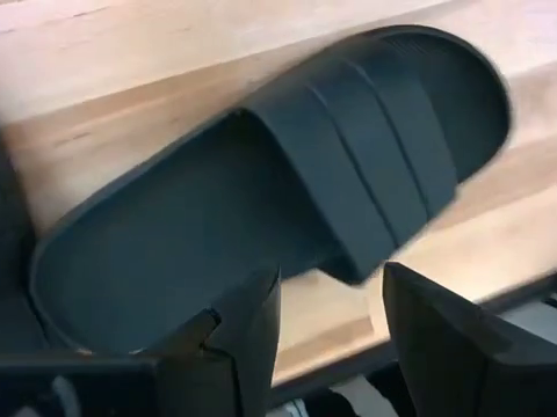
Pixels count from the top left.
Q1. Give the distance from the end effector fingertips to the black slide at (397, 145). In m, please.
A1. The fingertips are 0.088m from the black slide at (397, 145).

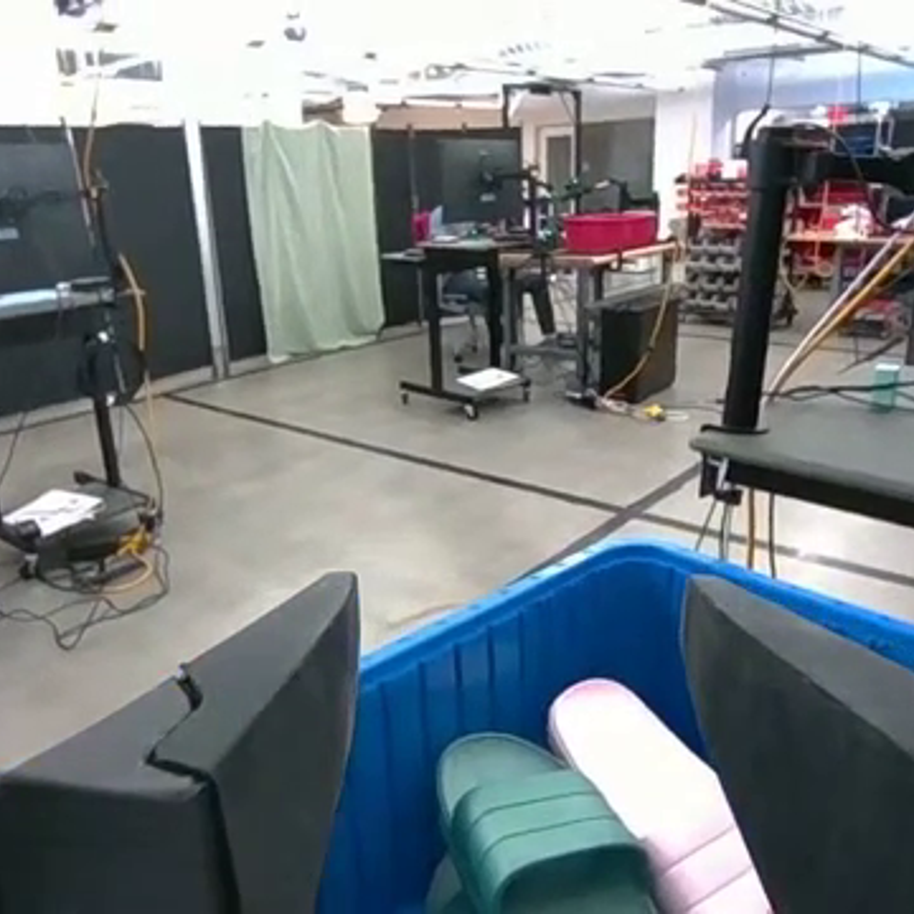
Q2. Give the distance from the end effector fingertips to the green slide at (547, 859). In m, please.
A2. The fingertips are 0.412m from the green slide at (547, 859).

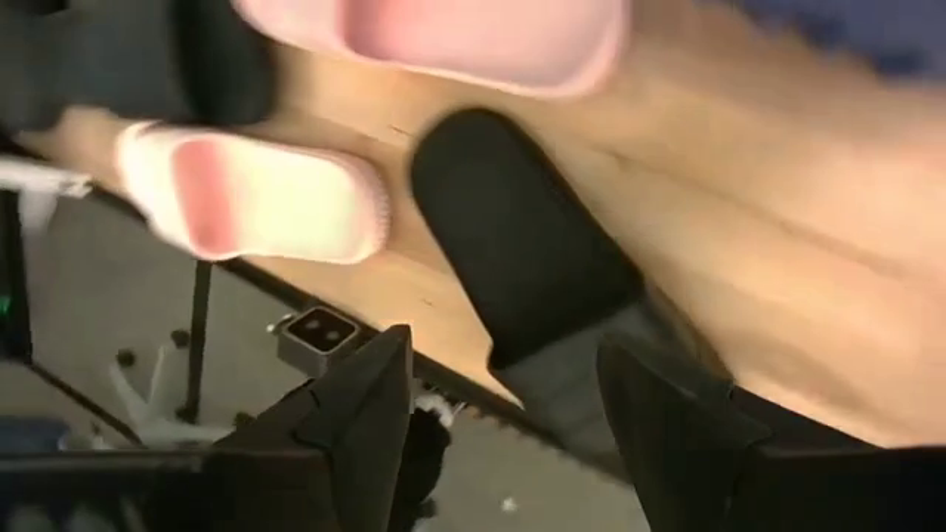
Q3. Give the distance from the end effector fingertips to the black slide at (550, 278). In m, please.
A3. The fingertips are 0.168m from the black slide at (550, 278).

